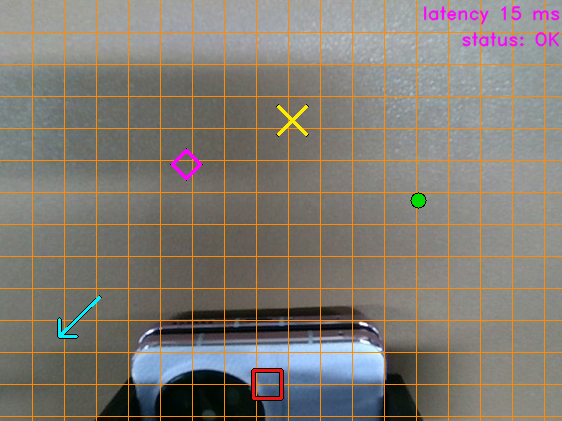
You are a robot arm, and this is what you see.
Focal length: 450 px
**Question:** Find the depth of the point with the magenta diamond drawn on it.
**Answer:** 133 millimeters

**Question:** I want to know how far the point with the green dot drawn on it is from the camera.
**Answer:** 133 millimeters

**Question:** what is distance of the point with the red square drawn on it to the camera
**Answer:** 129 millimeters

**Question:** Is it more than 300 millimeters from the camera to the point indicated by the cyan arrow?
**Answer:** no

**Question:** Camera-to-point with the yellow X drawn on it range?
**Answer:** 129 millimeters

